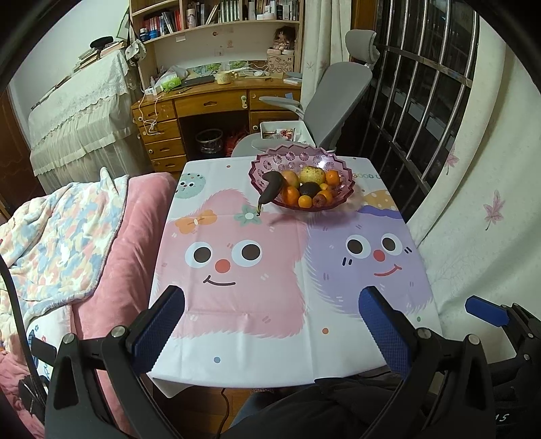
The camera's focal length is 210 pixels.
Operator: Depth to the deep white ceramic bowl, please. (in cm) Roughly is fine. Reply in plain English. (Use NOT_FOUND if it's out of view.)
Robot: NOT_FOUND
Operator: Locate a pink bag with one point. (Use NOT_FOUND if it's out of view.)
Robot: NOT_FOUND
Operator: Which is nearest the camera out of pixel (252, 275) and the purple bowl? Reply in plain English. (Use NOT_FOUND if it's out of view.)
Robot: Between the purple bowl and pixel (252, 275), the nearer to the camera turns out to be pixel (252, 275).
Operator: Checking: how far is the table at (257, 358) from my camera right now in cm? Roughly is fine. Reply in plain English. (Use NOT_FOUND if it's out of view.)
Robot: Along the camera's viewing axis, the table at (257, 358) is 33 centimeters out.
